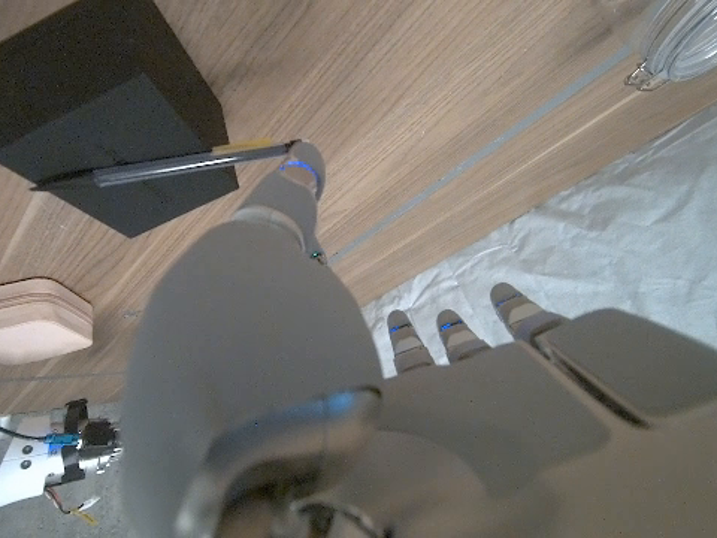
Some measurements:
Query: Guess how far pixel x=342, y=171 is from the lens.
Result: 0.365 m.
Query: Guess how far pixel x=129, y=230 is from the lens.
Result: 0.217 m.
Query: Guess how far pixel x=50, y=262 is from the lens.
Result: 0.315 m.
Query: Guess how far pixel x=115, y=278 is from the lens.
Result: 0.375 m.
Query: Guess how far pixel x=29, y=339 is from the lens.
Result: 0.328 m.
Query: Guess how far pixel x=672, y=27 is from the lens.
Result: 0.256 m.
